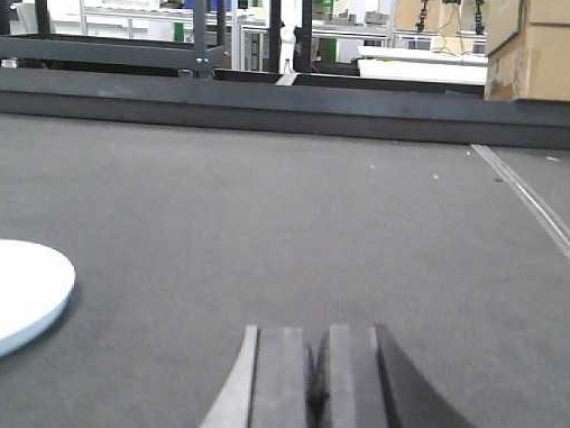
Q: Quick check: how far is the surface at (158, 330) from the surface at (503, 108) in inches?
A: 29.3
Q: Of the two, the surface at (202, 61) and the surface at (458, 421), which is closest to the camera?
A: surface at (458, 421)
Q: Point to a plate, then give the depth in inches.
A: (3, 296), 17.7 inches
